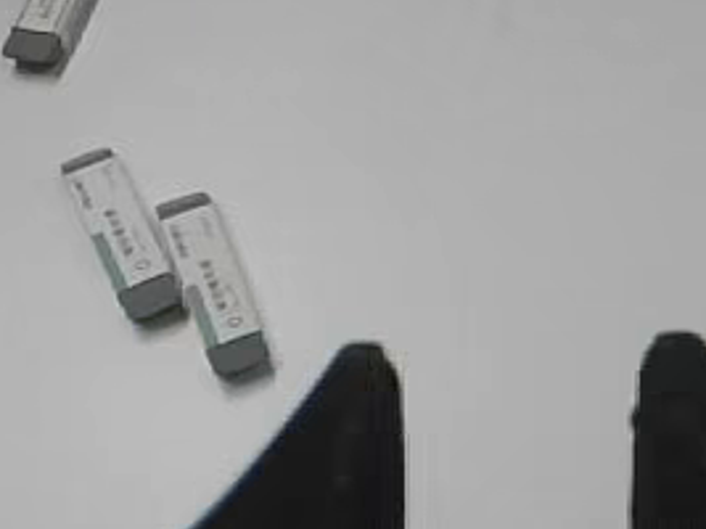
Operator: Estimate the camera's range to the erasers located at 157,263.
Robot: 37.5 cm.
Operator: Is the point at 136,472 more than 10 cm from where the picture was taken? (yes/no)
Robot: yes
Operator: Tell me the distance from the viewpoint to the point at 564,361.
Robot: 36.3 cm from the camera.
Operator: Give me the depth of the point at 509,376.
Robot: I'd estimate 36.2 cm.
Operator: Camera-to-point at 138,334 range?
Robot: It's about 37.7 cm away.
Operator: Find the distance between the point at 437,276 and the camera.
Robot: Around 37.9 cm.
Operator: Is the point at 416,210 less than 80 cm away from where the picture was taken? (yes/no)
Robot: yes
